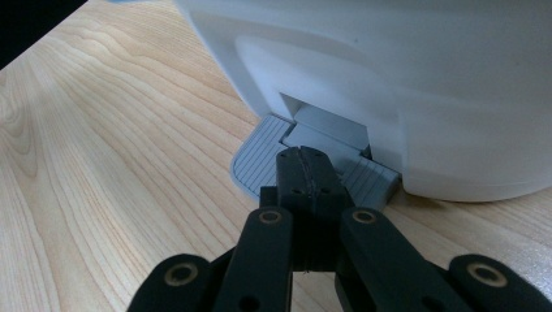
Let me know the depth of the point at <333, 126>.
=> 12.3 cm
Let me know the depth of the point at <212, 284>.
=> 5.6 cm
Let me know the depth of the point at <453, 139>.
=> 6.6 cm
Let me know the depth of the point at <39, 137>.
=> 24.5 cm
